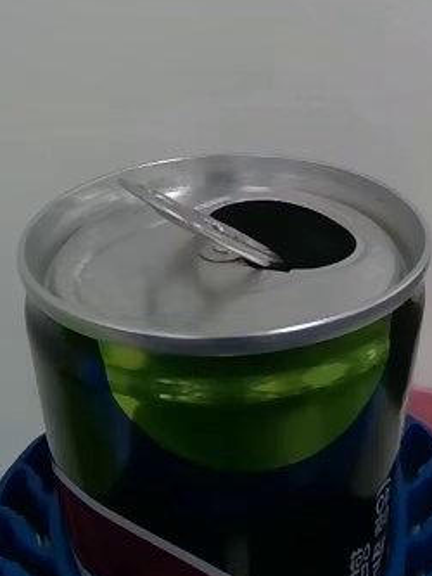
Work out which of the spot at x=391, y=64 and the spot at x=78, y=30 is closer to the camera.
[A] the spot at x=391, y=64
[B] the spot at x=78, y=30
B
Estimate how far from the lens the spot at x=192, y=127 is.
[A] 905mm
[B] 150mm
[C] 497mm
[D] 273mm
D
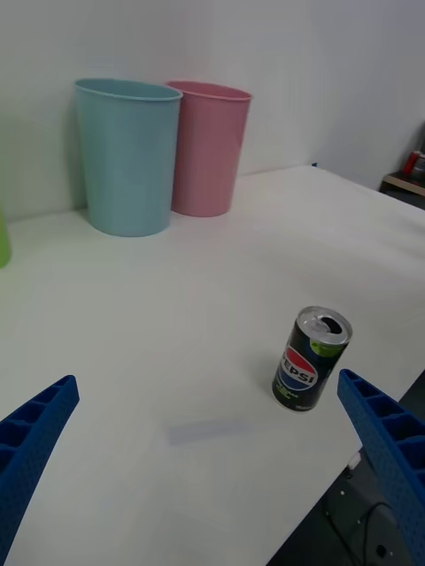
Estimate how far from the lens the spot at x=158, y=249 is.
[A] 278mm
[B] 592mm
B
